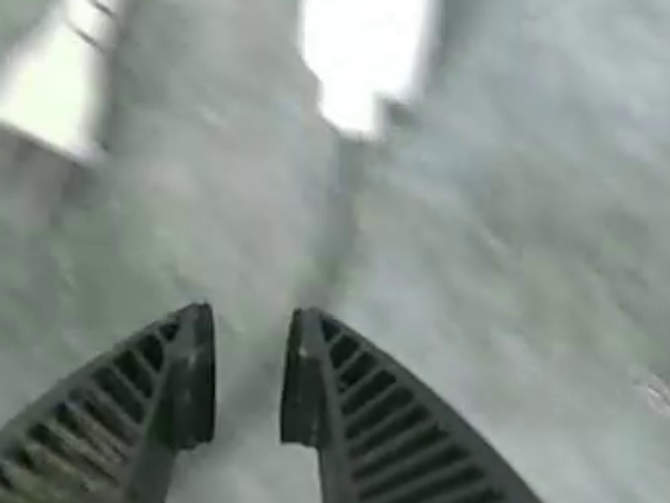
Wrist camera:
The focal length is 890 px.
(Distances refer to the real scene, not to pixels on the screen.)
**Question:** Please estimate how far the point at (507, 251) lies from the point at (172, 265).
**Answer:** 73mm

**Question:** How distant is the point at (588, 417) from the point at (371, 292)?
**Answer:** 49mm

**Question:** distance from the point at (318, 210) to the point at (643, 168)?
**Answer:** 67mm

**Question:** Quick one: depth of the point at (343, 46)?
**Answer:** 181mm

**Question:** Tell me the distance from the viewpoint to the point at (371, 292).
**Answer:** 195mm

